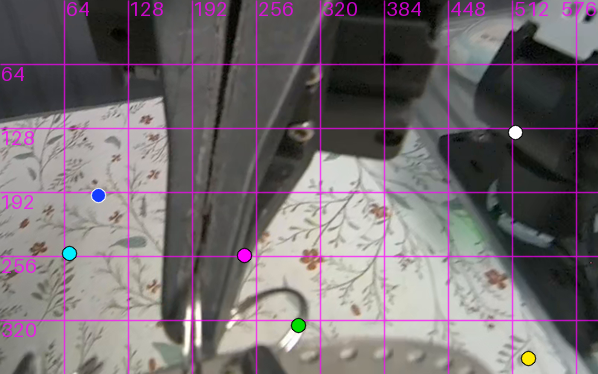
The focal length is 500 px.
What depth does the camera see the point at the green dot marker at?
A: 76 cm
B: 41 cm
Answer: B
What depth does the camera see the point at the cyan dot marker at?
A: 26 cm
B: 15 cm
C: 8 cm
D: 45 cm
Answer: D
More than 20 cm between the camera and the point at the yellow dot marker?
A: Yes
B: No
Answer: A
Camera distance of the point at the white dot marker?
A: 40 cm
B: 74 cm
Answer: A
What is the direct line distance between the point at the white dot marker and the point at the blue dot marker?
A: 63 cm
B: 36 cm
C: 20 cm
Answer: B
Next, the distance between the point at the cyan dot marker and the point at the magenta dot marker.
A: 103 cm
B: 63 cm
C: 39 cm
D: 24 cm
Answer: C
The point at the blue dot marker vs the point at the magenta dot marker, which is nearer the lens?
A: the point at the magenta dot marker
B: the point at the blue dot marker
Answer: A
